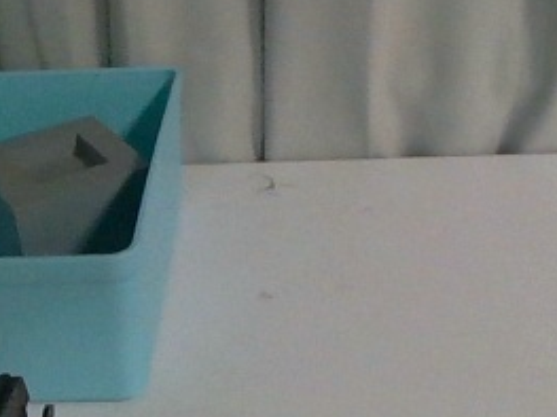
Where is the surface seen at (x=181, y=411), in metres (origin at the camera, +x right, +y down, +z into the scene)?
(-0.053, 0.110, 0.460)

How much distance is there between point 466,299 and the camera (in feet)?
1.775

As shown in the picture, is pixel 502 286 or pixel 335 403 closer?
pixel 335 403

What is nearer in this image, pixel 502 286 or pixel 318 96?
pixel 502 286

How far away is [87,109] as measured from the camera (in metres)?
0.613

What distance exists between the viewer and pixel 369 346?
0.504 metres

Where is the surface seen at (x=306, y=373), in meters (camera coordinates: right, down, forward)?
(0.015, 0.094, 0.484)

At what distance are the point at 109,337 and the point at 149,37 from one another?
273 millimetres

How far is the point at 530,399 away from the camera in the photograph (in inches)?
18.32

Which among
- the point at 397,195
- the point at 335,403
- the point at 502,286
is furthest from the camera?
the point at 397,195

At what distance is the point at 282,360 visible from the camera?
1.616 feet

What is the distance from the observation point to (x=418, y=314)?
529mm

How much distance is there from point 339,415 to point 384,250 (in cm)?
16.0

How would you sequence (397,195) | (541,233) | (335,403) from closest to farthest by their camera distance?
(335,403) < (541,233) < (397,195)

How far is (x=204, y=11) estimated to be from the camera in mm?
619

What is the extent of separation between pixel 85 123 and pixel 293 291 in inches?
7.02

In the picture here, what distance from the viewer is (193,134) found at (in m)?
0.682

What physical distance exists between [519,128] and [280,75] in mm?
205

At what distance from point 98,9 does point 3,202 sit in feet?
0.630

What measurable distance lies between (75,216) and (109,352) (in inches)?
3.92

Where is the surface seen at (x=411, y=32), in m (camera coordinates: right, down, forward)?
(0.100, -0.132, 0.634)

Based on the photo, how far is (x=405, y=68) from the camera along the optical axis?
65.4cm

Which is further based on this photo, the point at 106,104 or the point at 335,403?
the point at 106,104
